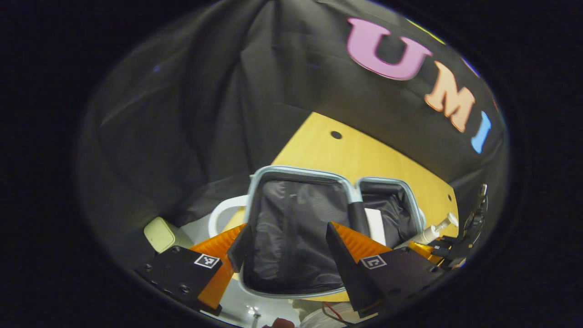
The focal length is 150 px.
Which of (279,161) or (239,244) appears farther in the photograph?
(279,161)

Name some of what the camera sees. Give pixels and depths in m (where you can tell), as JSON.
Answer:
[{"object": "small pale green block", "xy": [159, 233]}, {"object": "suitcase", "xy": [296, 237], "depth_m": 0.243}, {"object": "pump bottle", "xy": [430, 232]}, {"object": "white tube", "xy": [375, 225]}]

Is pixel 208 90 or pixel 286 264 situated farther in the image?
pixel 208 90

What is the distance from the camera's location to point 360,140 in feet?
1.911

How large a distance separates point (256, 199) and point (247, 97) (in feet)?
2.064

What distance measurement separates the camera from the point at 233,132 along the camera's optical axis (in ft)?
2.502

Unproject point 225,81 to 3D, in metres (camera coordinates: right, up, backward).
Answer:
(-0.299, 0.439, -0.507)

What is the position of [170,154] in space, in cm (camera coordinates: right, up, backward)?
(-54.7, 6.5, -48.8)

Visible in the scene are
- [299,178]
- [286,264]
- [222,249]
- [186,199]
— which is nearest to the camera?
[222,249]

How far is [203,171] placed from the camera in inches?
29.26

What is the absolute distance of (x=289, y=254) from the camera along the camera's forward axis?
0.224 m

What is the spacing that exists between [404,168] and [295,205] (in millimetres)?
568

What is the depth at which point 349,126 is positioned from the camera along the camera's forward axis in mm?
647

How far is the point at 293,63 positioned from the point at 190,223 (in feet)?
4.470

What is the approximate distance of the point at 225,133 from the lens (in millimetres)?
719

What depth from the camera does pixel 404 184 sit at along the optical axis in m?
0.347

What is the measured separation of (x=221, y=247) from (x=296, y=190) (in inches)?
8.84

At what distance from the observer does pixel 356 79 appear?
44.5cm
